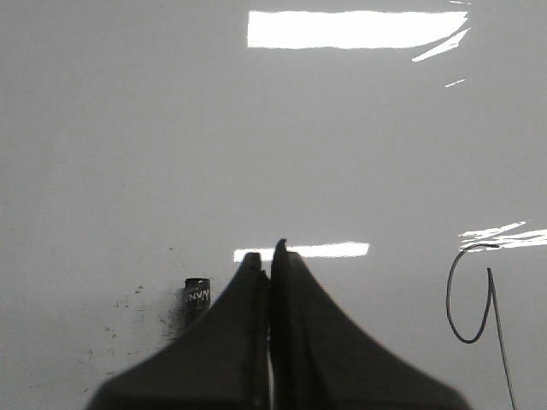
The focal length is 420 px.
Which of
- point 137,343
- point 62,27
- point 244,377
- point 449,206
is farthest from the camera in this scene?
point 449,206

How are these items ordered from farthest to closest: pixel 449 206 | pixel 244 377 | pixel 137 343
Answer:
1. pixel 449 206
2. pixel 137 343
3. pixel 244 377

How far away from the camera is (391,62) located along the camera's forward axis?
43.7 centimetres

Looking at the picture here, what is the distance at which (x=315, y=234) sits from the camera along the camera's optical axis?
0.397m

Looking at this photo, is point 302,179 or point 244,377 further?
point 302,179

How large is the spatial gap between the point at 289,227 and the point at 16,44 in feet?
0.966

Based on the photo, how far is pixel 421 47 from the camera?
17.54 inches

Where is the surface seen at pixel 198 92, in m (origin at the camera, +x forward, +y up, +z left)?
(0.399, 0.089, 0.072)

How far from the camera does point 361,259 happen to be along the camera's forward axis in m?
0.399

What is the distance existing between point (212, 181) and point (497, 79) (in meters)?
0.324

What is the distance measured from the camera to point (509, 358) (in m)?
0.394

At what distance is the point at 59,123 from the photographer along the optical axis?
14.64 inches

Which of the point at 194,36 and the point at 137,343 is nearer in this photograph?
the point at 137,343

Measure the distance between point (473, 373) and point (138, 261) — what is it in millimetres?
319

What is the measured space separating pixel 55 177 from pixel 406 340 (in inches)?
13.57

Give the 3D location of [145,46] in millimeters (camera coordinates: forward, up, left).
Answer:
(396, 131, 121)

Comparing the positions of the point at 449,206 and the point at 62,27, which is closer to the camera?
the point at 62,27

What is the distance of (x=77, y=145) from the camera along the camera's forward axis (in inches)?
14.64

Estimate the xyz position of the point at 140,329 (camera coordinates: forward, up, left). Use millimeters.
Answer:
(351, -119, 111)

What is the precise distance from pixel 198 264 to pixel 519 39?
1.372 feet

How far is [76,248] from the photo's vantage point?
1.169 feet

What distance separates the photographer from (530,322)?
0.404 metres

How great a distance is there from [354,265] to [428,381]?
0.340 m
